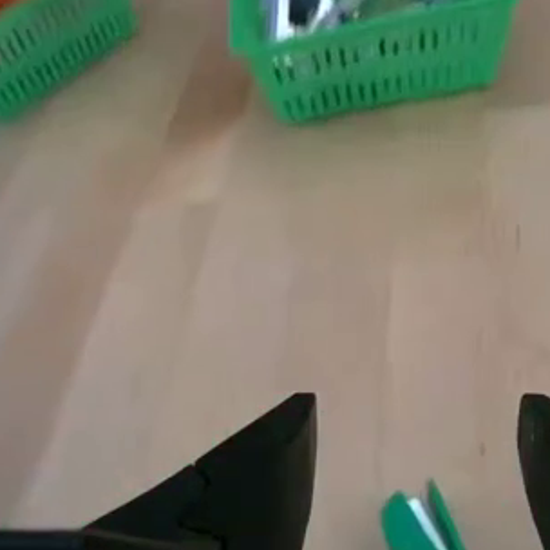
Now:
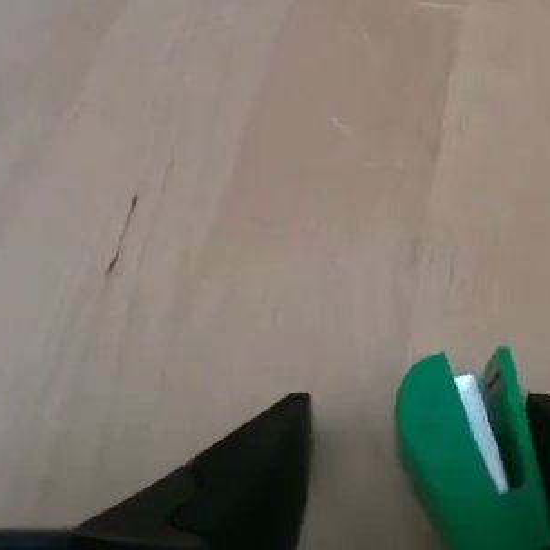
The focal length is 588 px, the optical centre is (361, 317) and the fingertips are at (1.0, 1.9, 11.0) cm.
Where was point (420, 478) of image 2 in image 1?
out of view
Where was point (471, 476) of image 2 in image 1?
out of view
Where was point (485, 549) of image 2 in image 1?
out of view
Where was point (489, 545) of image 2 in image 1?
out of view
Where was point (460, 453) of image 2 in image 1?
[418, 540]
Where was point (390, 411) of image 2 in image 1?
[378, 530]
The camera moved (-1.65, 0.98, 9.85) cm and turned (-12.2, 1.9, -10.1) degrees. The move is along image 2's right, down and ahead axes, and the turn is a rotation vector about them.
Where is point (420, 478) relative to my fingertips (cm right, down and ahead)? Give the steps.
In image 1: out of view, so can't triangulate
Depth ≈ 9.8 cm
Right of the camera = (x - centre x) × depth / focal length = (420 - 361) × 9.8 / 588 = 1.0 cm
Down from the camera = (y - centre y) × depth / focal length = (478 - 317) × 9.8 / 588 = 2.7 cm
From the fingertips = (right, down, depth) - fingertips = (1.0, 2.7, 9.8) - (1.0, 1.9, 11.0) = (0.0, 0.8, -1.2) cm
Would the fingertips close on that exact spot? yes
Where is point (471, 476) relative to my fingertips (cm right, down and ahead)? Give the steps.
In image 1: out of view, so can't triangulate
Depth ≈ 9.3 cm
Right of the camera = (x - centre x) × depth / focal length = (471 - 361) × 9.3 / 588 = 1.7 cm
Down from the camera = (y - centre y) × depth / focal length = (476 - 317) × 9.3 / 588 = 2.5 cm
From the fingertips = (right, down, depth) - fingertips = (1.7, 2.5, 9.3) - (1.0, 1.9, 11.0) = (0.7, 0.6, -1.7) cm
Would the fingertips close on that exact spot? yes
